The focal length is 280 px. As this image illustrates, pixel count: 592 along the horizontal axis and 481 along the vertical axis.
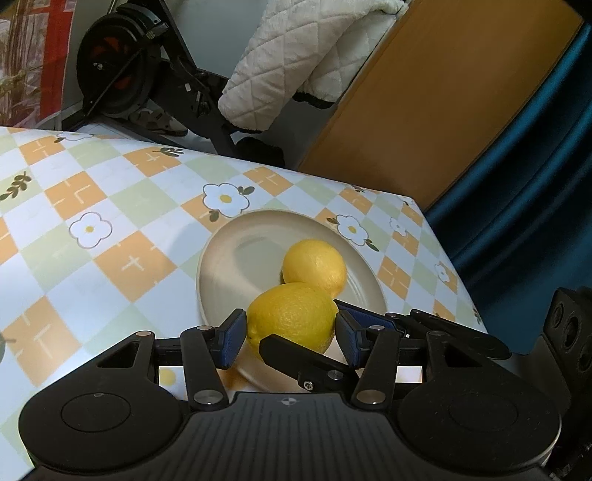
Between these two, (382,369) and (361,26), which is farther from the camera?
(361,26)

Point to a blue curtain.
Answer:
(537, 185)

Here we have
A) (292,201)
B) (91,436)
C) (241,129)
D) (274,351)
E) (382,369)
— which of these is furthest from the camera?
(241,129)

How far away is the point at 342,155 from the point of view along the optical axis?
57.6cm

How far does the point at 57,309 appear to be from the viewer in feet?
0.51

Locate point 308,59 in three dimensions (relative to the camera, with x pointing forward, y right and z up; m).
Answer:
(0.534, 0.045, 0.445)

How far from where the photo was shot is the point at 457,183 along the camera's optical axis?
542 millimetres

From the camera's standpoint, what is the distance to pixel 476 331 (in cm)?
16.4

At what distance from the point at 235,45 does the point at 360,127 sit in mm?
811

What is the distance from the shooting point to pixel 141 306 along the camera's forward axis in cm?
19.6

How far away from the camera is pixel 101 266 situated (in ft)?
0.64

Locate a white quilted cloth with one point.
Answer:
(296, 59)

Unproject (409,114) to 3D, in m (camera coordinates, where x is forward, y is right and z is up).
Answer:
(0.472, 0.243, 0.275)

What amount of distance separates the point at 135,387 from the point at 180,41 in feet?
3.39

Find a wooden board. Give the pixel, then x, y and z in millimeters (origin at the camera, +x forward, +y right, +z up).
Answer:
[444, 96], at (423, 309, 305)

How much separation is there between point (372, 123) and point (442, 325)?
46.4 centimetres

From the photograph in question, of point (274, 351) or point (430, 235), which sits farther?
point (430, 235)

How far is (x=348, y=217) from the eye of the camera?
1.322 feet

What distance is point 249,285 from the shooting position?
25.0 cm

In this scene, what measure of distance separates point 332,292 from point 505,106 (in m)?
0.56

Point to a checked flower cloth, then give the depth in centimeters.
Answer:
[111, 229], 22.0 centimeters

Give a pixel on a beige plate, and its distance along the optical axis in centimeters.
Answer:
(237, 259), 25.8 centimeters
